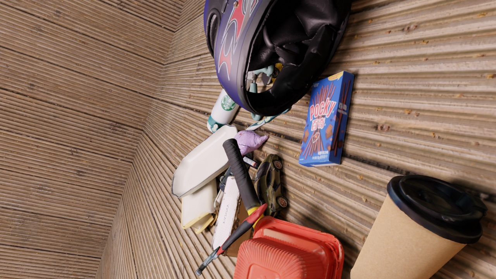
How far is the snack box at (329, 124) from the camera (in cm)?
60.8
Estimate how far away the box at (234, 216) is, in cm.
77.0
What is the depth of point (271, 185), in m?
0.686
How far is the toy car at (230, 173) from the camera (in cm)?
86.5
